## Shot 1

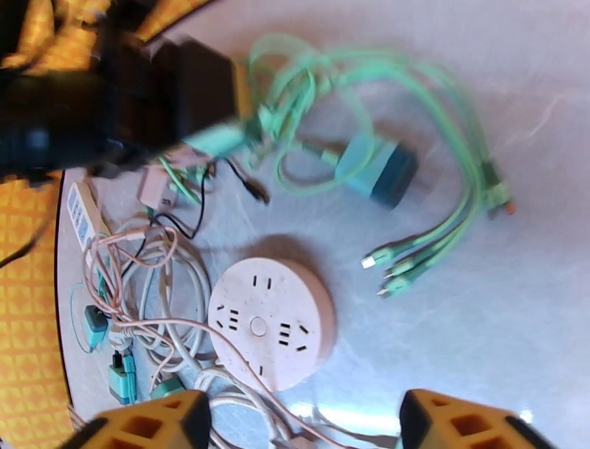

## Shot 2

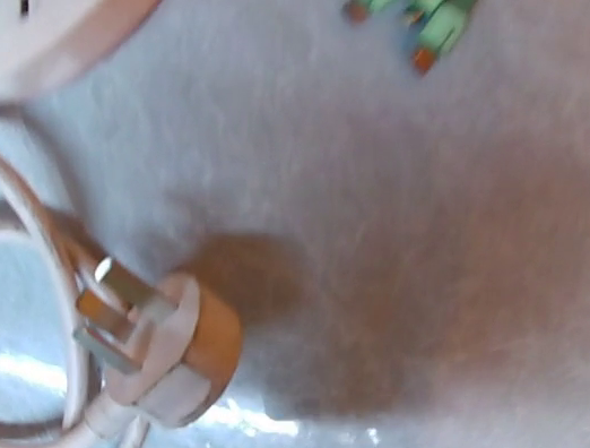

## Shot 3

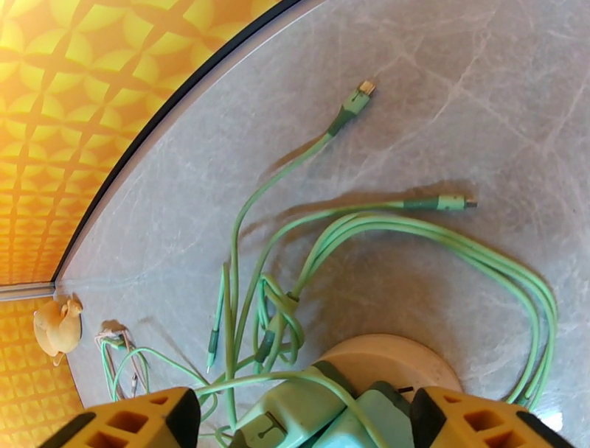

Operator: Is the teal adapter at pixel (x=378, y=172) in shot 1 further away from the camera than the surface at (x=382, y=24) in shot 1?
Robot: no
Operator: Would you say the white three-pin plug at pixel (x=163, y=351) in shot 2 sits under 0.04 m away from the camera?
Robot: no
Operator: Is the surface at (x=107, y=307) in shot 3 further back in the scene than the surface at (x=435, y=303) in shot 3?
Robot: yes
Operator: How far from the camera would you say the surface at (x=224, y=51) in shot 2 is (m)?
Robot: 0.125 m
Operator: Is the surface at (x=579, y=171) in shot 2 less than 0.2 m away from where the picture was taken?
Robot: yes
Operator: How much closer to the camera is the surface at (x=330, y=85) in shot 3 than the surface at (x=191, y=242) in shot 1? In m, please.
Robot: 0.122 m
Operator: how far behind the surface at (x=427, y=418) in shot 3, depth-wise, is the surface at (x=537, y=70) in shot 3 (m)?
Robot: 0.031 m
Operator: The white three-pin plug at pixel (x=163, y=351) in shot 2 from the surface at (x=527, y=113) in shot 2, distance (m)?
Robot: 0.122 m
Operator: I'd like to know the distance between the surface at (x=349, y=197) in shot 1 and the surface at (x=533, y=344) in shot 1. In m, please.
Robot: 0.176 m
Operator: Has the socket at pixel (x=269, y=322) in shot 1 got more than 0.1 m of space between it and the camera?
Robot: yes
